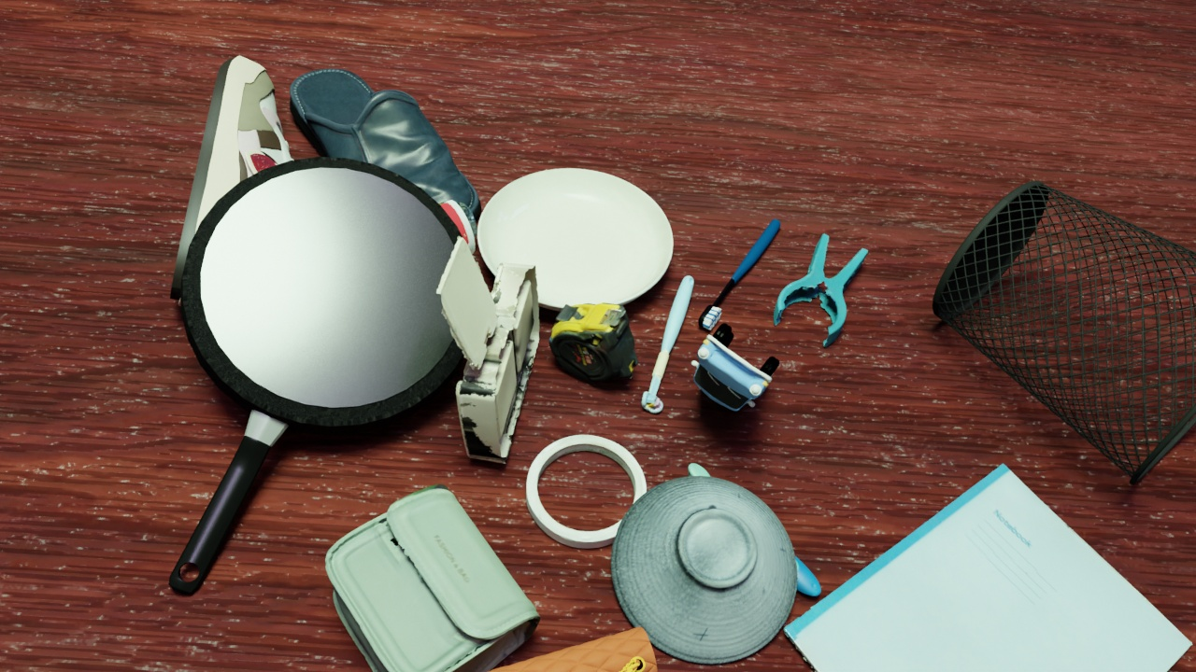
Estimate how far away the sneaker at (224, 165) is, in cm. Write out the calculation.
Edge pixels: (232, 57), (178, 298)
Physical size parallel to the image plane: about 22.9 cm
Size in pixels = sqrt((232 - 178)^2 + (298 - 57)^2) = 247 px
Focal length: about 860 px
Depth = focal length * physical size / size in pixels = 860 * 22.9 / 247 = 79.7 cm
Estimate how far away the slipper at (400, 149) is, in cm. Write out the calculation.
Edge pixels: (291, 107), (474, 189)
Physical size parallel to the image plane: about 19.8 cm
Size in pixels = sqrt((474 - 291)^2 + (189 - 107)^2) = 201 px
Depth = focal length * physical size / size in pixels = 860 * 19.8 / 201 = 84.7 cm
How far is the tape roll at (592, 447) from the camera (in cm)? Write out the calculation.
Edge pixels: (525, 489), (646, 489)
Physical size parallel to the image plane: about 9.5 cm
Size in pixels = 646 - 525 = 121 px
Depth = focal length * physical size / size in pixels = 860 * 9.5 / 121 = 67.5 cm
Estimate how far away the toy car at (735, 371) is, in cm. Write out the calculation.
Edge pixels: (699, 347), (764, 393)
Physical size parallel to the image plane: about 6.3 cm
Size in pixels = sqrt((764 - 699)^2 + (393 - 347)^2) = 80 px
Depth = focal length * physical size / size in pixels = 860 * 6.3 / 80 = 67.7 cm
